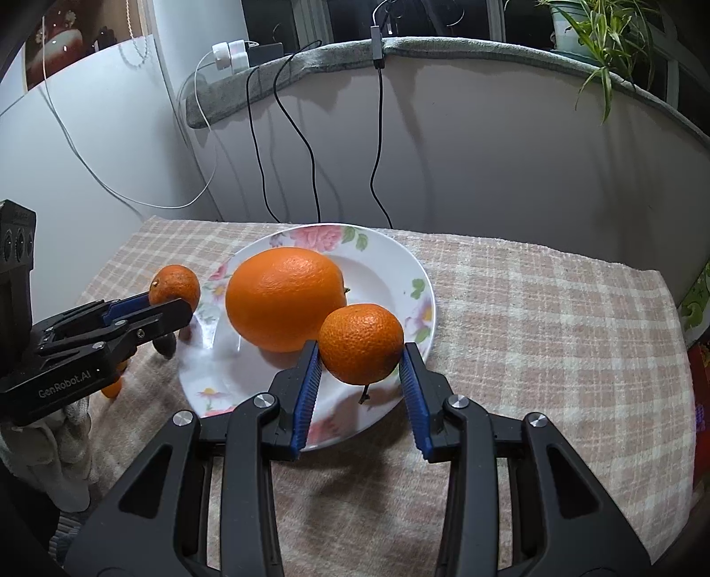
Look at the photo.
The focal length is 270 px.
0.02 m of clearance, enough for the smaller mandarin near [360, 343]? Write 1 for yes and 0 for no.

0

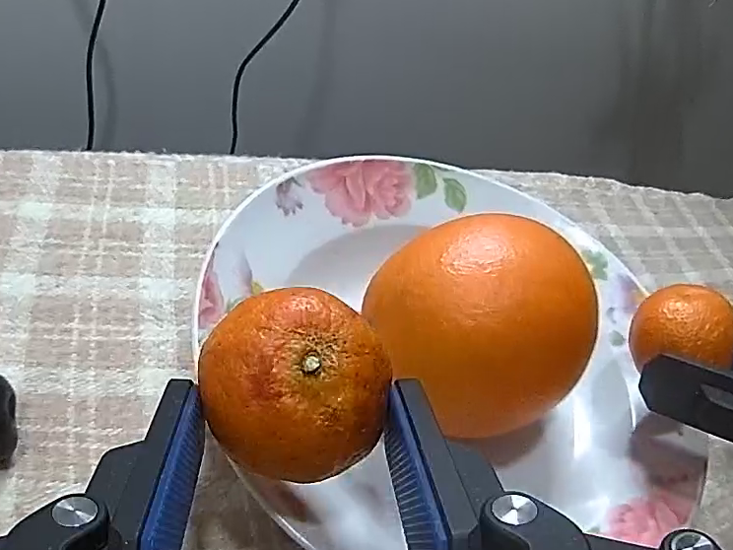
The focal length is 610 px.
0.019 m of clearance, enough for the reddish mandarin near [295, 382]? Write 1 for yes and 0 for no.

0

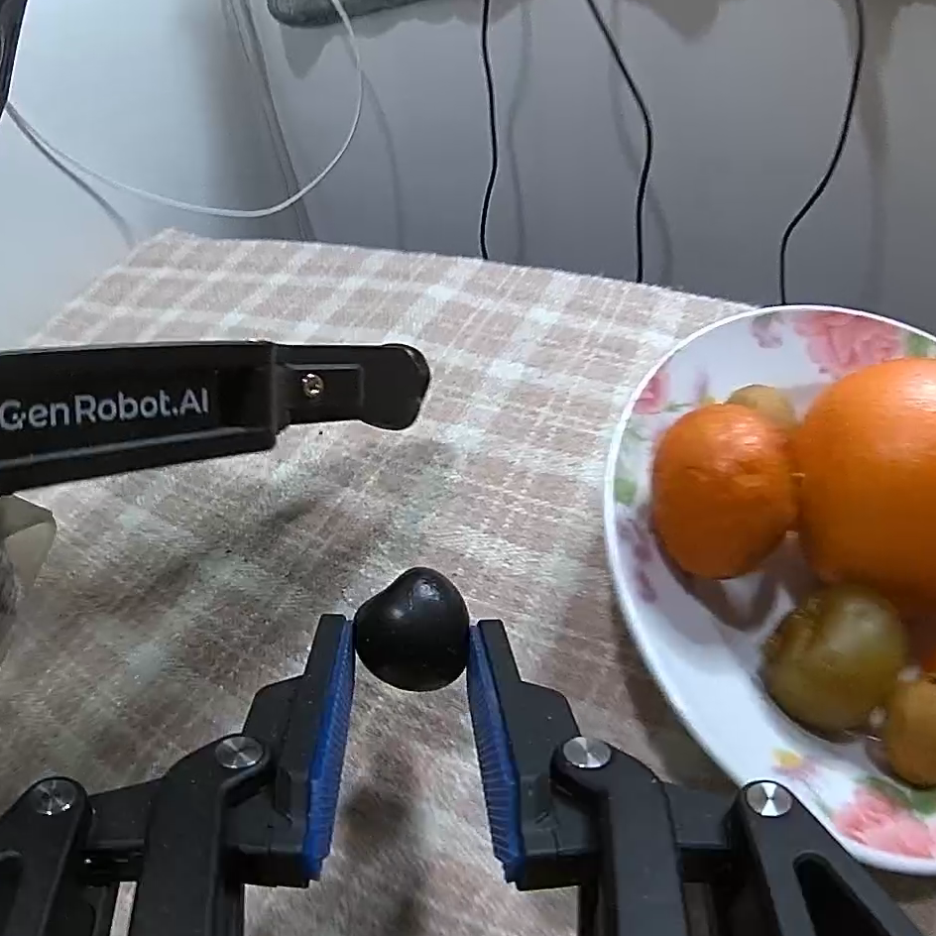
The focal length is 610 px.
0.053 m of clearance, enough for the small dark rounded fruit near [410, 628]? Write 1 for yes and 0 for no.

1

